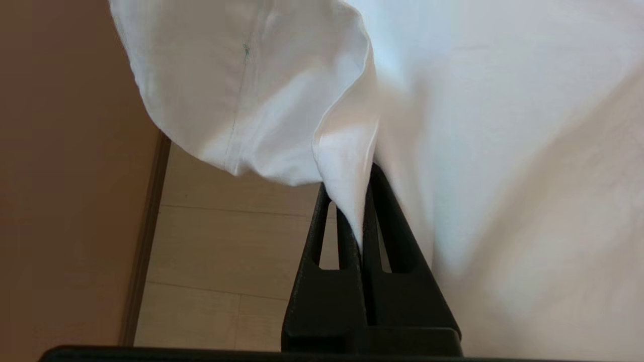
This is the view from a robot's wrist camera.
Input: Could you estimate how far the pale tiled floor at (221, 251) is from the camera?
A: 62.6 in B: 32.0 in
Output: B
Input: Range to the spot at (126, 268)?
A: 20.6 in B: 30.7 in C: 45.8 in
Output: B
Input: Estimate the camera's range to the spot at (57, 149).
A: 23.6 in B: 13.8 in
Output: A
